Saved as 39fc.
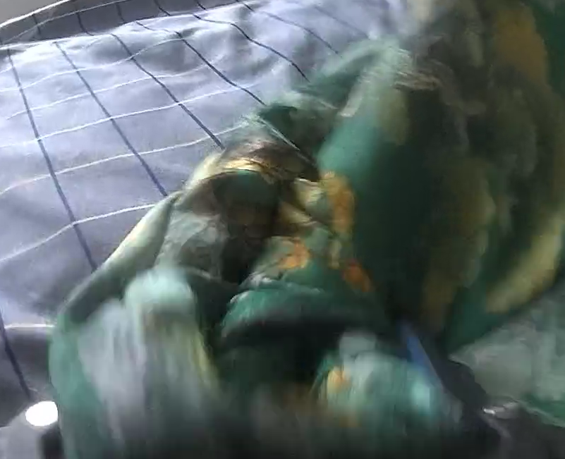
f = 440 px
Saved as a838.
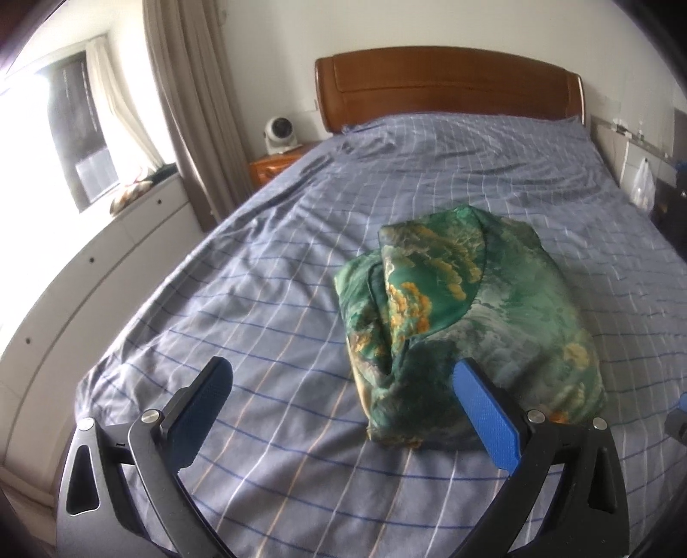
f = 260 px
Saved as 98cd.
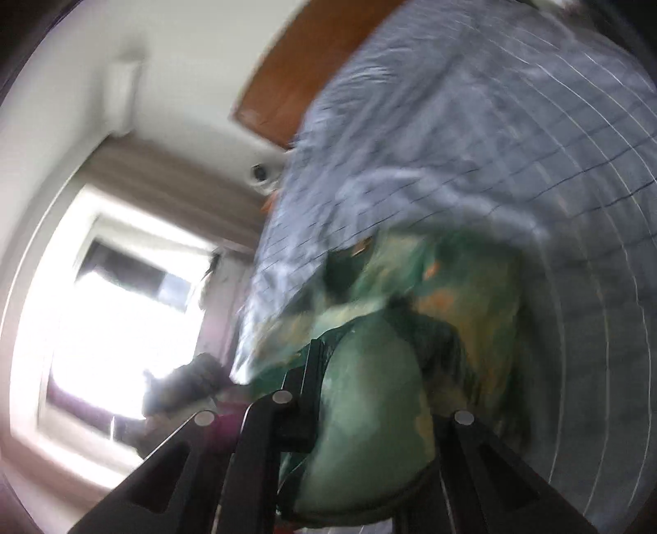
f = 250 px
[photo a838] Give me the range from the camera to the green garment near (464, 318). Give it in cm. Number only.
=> 19.7
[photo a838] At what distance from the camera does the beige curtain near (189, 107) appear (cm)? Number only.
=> 125.9
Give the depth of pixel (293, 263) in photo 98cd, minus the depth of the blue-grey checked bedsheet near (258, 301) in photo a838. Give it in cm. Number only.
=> 28.8
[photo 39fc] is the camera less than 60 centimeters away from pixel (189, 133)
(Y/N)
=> Y
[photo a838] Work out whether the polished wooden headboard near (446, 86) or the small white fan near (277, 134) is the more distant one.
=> small white fan
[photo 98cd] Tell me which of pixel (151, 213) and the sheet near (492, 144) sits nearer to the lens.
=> sheet near (492, 144)
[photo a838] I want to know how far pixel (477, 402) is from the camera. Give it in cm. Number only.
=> 8.7
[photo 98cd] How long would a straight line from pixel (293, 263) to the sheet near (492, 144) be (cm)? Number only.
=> 58.3
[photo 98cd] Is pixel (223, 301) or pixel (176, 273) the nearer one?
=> pixel (223, 301)
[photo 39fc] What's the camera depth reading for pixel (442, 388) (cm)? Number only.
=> 8.4
